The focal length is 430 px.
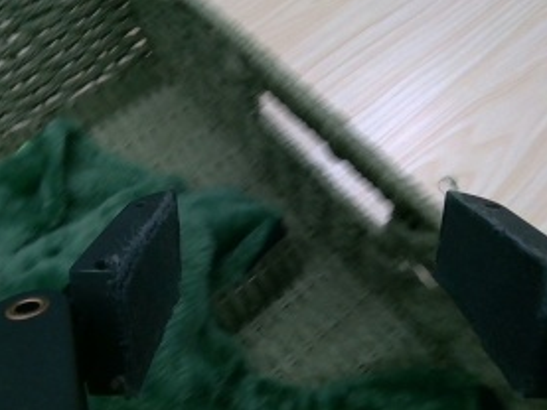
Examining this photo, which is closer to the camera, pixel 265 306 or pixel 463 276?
pixel 463 276

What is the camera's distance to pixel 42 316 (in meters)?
0.06

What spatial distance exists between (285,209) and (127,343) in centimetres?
19.1

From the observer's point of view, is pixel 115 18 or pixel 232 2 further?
pixel 232 2

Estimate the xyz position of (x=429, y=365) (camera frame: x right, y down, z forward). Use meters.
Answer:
(0.078, 0.080, 0.215)

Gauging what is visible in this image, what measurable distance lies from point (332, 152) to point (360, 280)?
0.10 meters

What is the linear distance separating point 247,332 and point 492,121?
20.9 centimetres

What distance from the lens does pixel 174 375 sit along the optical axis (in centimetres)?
17.4

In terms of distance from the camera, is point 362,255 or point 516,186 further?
point 516,186

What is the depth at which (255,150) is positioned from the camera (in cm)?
25.1

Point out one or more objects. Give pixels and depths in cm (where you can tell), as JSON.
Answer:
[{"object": "green cloth", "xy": [32, 213], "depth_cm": 24.7}, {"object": "basket wall", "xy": [318, 154]}]

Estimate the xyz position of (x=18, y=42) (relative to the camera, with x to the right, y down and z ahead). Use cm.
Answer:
(-15.6, -10.0, 25.7)

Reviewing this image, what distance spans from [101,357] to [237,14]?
326mm

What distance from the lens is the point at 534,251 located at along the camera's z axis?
72 mm

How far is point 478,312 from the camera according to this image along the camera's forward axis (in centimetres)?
8.7

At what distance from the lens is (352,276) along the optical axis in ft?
0.78

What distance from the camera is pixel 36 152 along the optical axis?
9.93 inches

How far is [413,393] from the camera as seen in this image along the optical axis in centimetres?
19.1
